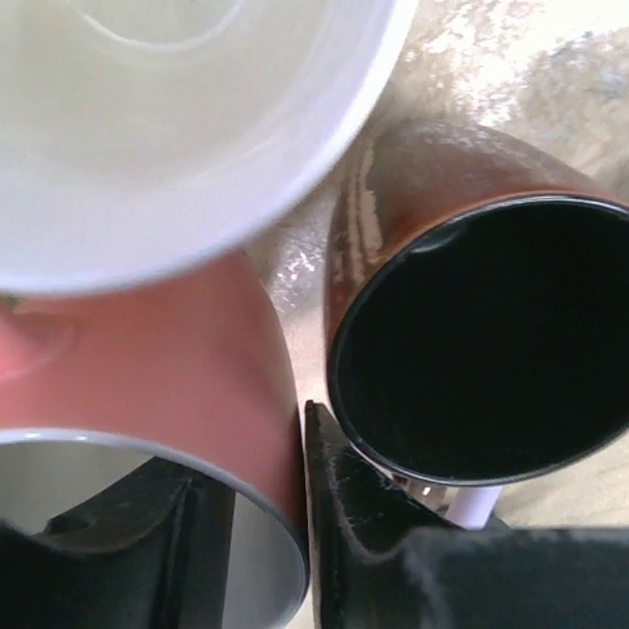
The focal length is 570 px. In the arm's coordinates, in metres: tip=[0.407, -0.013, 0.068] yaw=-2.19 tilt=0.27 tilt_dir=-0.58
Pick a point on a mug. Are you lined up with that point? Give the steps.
Mug: pixel (510, 304)
Going straight down, the gripper lands at: (278, 301)
Gap right in the picture ≈ 0.063 m
Gap up in the picture ≈ 0.025 m
Picture right, in the arm's axes = (cos(yaw), sin(yaw)) = (cos(-2.19), sin(-2.19)) = (-0.580, -0.814)
Picture up, in the arm's axes = (-sin(yaw), cos(yaw)) = (0.814, -0.580)
Move = gap right × picture right + gap up × picture up = 0.063 × (-0.580, -0.814) + 0.025 × (0.814, -0.580) = (-0.016, -0.066) m
Goal = tip + move = (0.407, -0.013) + (-0.016, -0.066) = (0.391, -0.079) m
Length of the move = √((-0.016)² + (-0.066)²) = 0.068 m
Lined up (within 0.02 m)? 0.068 ≥ 0.02, so no
